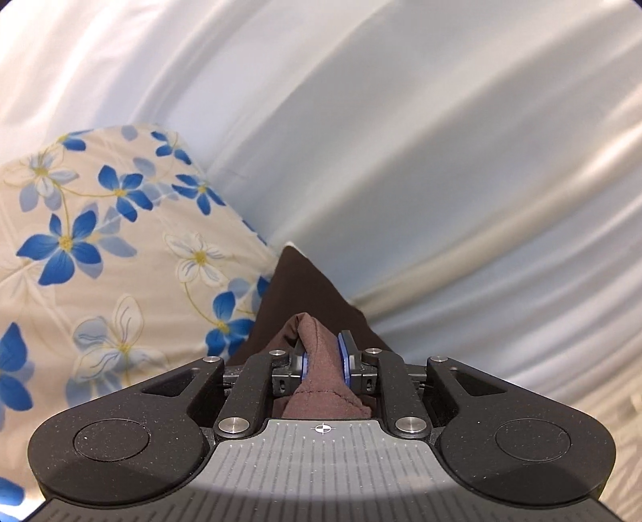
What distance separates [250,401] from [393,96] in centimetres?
42.0

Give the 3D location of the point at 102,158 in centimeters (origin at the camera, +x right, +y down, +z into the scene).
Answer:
(-32.2, -15.6, 33.8)

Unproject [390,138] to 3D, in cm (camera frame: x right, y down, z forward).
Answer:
(10.2, -18.2, 40.5)

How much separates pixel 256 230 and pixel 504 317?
0.56 metres

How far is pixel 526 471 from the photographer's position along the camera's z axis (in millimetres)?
38

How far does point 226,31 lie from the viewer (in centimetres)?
33.1

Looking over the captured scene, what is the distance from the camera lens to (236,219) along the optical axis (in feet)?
1.62

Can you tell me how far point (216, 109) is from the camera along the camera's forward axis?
1.427 ft

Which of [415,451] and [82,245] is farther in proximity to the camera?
[82,245]

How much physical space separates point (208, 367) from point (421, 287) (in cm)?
50.8

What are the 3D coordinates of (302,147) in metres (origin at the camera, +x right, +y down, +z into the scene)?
(-0.030, -0.187, 0.460)

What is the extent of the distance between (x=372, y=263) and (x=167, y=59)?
521 millimetres

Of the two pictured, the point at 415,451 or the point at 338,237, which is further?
the point at 338,237

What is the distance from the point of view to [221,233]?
17.75 inches

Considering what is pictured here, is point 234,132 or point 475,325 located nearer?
point 234,132

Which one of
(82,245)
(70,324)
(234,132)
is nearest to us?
(70,324)

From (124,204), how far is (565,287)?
83.7 cm

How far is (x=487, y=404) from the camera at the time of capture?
6.2cm

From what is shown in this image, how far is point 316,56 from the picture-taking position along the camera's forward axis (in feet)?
1.14

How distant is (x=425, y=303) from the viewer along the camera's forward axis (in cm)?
59.6

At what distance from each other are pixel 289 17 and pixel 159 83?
257 mm

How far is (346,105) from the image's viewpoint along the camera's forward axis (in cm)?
39.2

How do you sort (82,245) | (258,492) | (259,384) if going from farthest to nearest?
(82,245) → (259,384) → (258,492)
